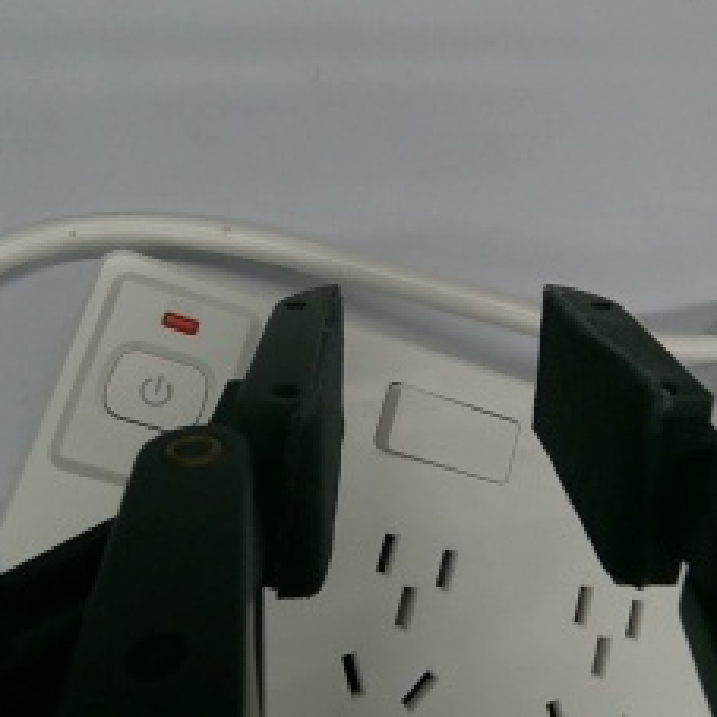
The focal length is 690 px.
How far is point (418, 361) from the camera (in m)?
0.14
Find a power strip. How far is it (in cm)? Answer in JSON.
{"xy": [472, 617], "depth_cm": 13.8}
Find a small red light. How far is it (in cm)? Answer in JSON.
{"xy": [178, 323], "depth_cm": 13.1}
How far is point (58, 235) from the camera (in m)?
0.15
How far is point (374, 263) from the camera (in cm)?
15.7
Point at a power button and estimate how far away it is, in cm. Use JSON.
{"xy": [156, 383], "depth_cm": 12.8}
